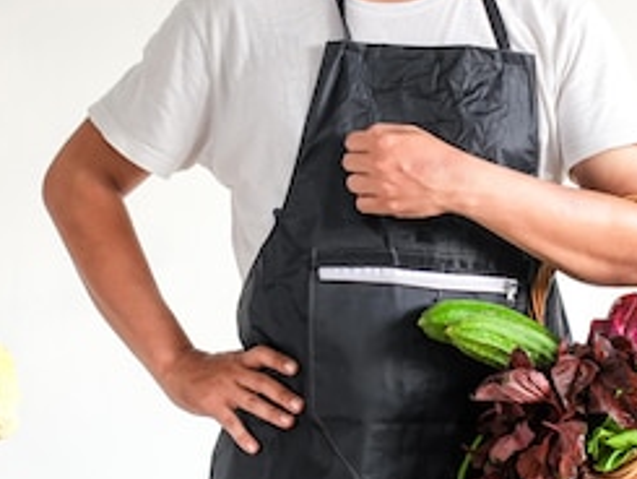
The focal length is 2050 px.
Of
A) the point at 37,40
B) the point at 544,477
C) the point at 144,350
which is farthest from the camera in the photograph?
the point at 37,40

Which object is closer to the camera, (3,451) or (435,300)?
(435,300)

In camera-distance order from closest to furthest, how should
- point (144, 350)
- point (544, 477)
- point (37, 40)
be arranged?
point (544, 477) → point (144, 350) → point (37, 40)

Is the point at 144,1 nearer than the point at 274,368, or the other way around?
the point at 274,368

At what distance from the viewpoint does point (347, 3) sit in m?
3.11

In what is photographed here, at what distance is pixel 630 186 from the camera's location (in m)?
3.06

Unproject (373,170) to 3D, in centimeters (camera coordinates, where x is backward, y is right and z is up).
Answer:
(-287, 8, 10)

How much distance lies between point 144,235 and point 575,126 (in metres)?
1.99

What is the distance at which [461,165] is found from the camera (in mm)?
2826

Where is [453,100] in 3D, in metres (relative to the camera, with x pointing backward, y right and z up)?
(-3.00, 0.20, 0.20)

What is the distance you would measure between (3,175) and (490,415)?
91.6 inches

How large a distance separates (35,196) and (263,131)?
75.2 inches

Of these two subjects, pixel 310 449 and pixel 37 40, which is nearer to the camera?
pixel 310 449

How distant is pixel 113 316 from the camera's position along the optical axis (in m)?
3.35

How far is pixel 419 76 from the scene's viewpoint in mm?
3017

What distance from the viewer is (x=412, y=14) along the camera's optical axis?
122 inches

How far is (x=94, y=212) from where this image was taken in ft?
10.8

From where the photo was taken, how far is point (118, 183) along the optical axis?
10.8 ft

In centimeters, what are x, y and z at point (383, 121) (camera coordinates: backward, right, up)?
(-300, 10, 17)

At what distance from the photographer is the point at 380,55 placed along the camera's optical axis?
3018 millimetres

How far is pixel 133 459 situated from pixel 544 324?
2.07 metres

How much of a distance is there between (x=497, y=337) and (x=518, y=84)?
1.45 feet

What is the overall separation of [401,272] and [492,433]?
0.29 meters
